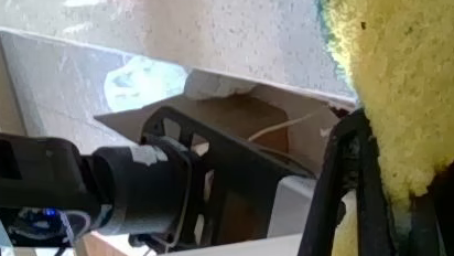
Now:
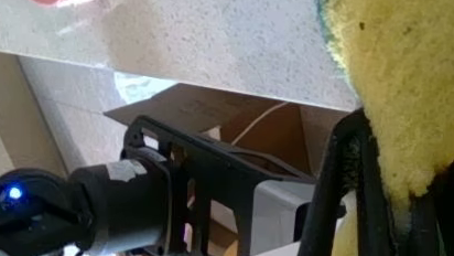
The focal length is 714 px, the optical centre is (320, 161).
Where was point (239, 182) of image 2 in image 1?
[262, 175]
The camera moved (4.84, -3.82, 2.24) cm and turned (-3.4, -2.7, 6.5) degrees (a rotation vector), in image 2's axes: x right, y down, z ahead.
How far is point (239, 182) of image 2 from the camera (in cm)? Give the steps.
In image 1: (262, 175)
Lens distortion: small
With the camera's turn undone = (262, 175) rotated by (3.4, 2.7, -6.5) degrees = (295, 137)
Parallax in x = 295 - 239 = 56 px
Pixels from centre = 295 - 320 = -25 px
Depth = (focal length * move right - pixels from centre * move ahead) / parallax = (714 * 4.84 - (-25) * 2.24) / 56 = (3455.76 - (-56)) / 56 = 3511.76 / 56 = 62.7 cm
